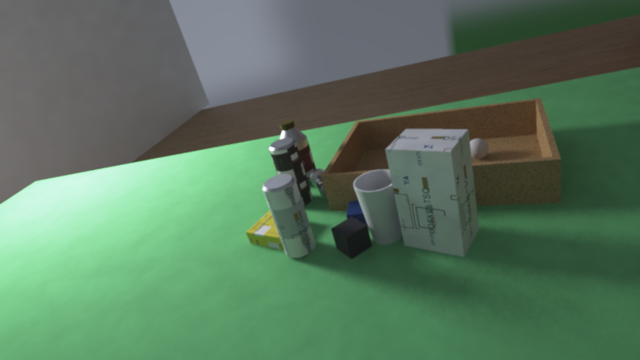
camera to the can @ (289, 215) distance pls
[inches] Digits only.
25.2
What's the camera depth reading for the spot at (323, 286) (inches)? Digits only.
23.9
depth of the block @ (351, 237)
[inches] Digits only.
24.9
